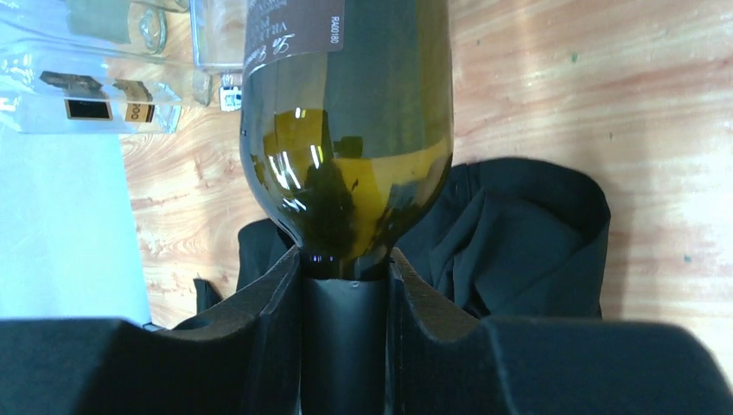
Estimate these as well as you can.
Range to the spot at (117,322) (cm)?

It's 3.8 cm away.

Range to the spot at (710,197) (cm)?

It's 20.0 cm away.

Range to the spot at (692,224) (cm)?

It's 20.6 cm away.

